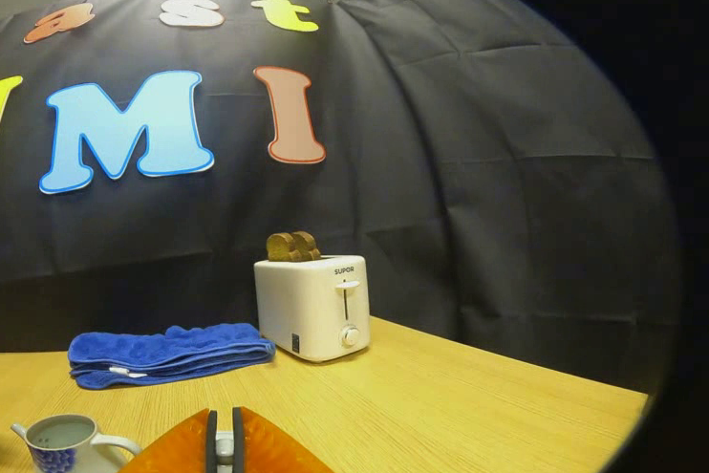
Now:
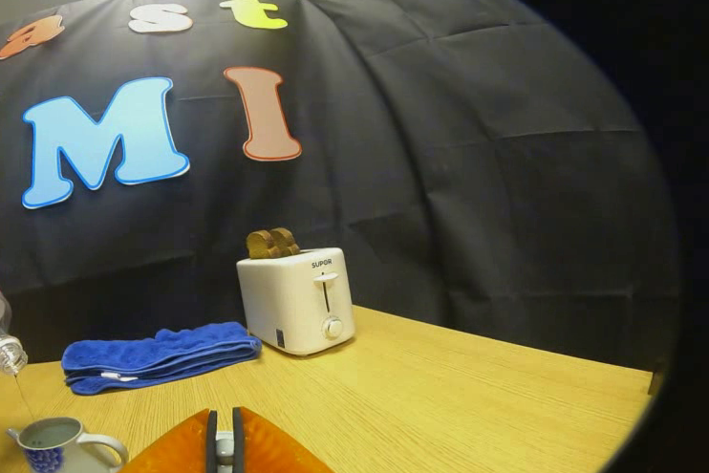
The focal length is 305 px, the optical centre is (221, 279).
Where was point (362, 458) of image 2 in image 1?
[381, 467]
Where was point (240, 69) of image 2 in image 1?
[269, 69]
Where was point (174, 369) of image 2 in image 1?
[185, 368]
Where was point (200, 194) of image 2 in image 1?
[221, 191]
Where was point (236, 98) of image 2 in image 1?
[264, 98]
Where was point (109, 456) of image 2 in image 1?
[122, 458]
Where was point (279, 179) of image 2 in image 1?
[301, 182]
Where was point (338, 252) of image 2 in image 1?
[360, 260]
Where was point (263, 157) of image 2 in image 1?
[287, 159]
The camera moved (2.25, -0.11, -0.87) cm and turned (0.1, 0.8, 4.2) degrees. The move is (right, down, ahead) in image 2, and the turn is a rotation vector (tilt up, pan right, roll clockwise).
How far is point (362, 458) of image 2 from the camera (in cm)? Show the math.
Same point in image 1: (381, 467)
Lens distortion: too large to triangulate
Depth by eye ≈ 17.3 cm
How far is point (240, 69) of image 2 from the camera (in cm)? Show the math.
Same point in image 1: (269, 69)
Lens distortion: too large to triangulate
Depth by eye ≈ 62.8 cm
